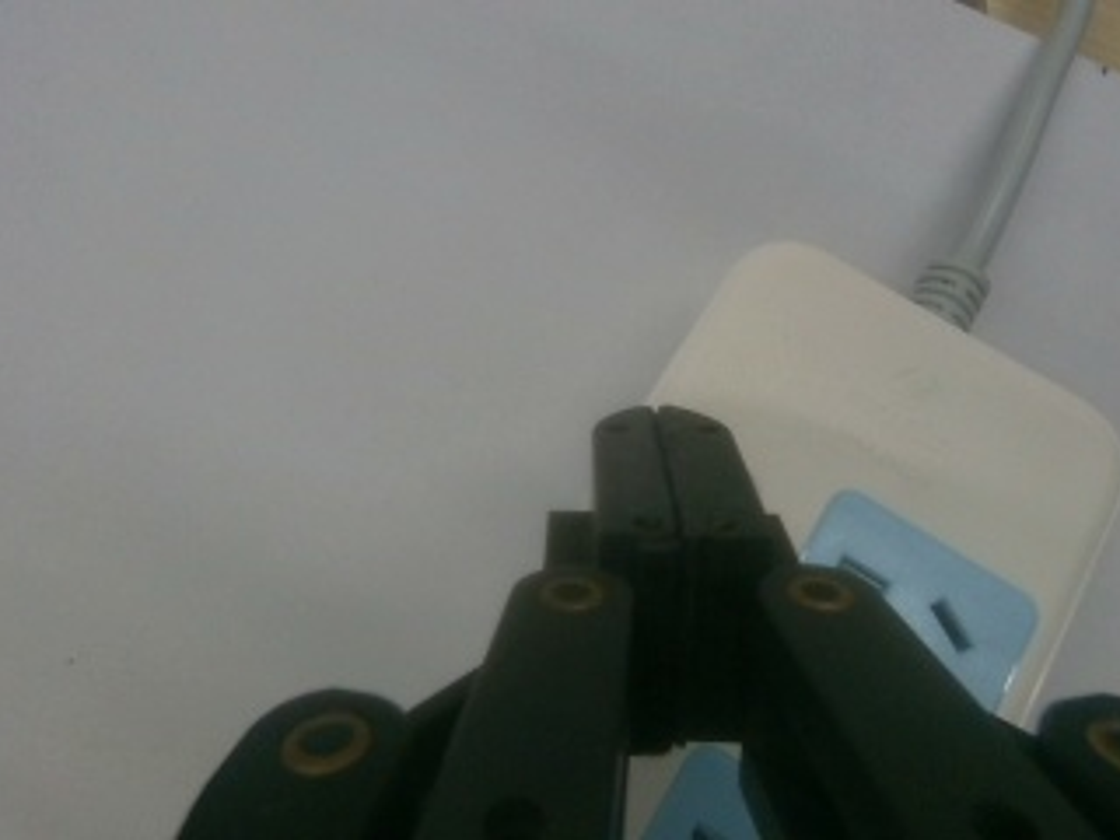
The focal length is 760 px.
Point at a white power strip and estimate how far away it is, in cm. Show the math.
Position in the image: (869, 404)
Opposite edges: (721, 291), (1081, 591)
Apparent span = √((1081 - 721)² + (591 - 291)²) = 469 px
True span ≈ 6.9 cm
Distance = focal length · true span / apparent span = 760 · 6.9 / 469 = 11.2 cm
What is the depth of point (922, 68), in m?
0.17
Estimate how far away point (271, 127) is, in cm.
15.7
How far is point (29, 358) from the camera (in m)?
0.14
